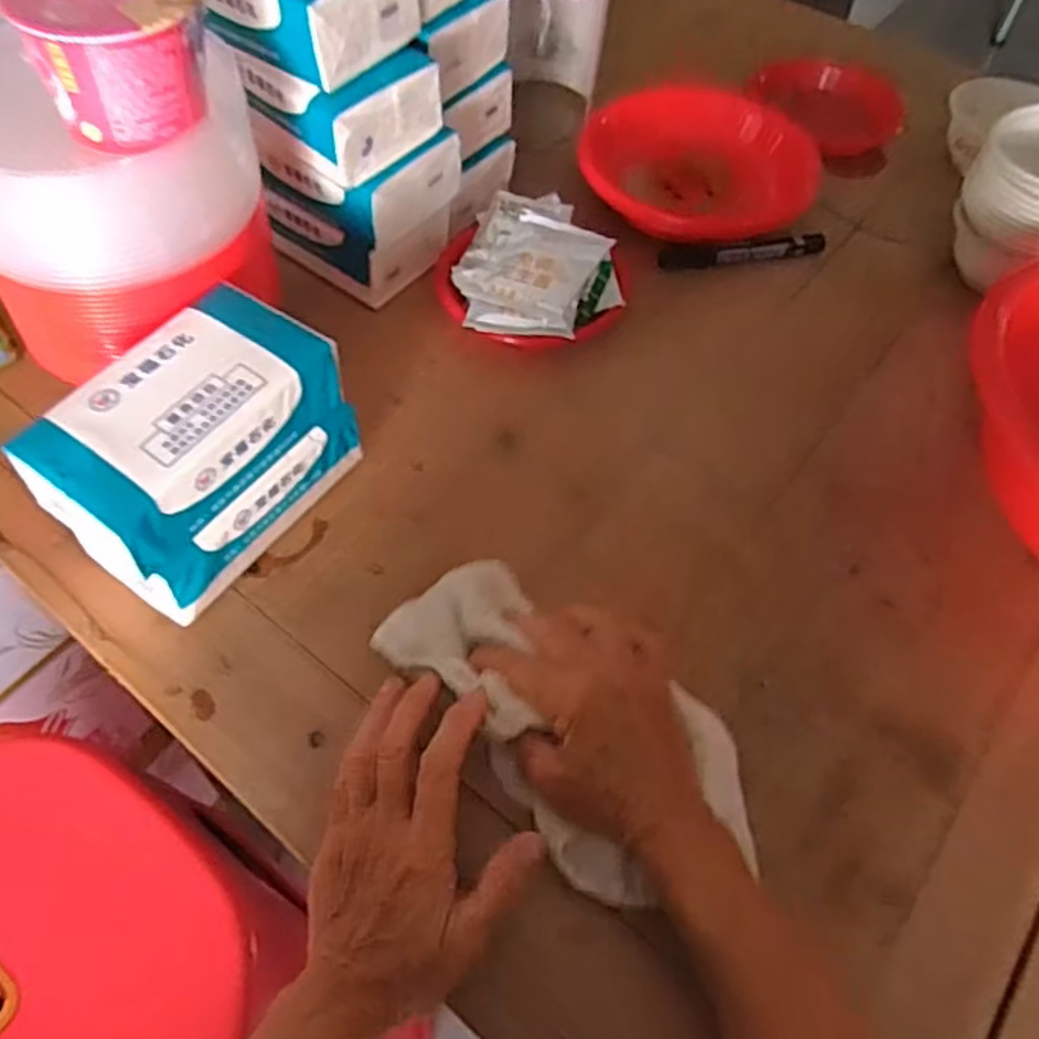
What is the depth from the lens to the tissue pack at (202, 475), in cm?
49.9
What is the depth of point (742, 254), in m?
0.669
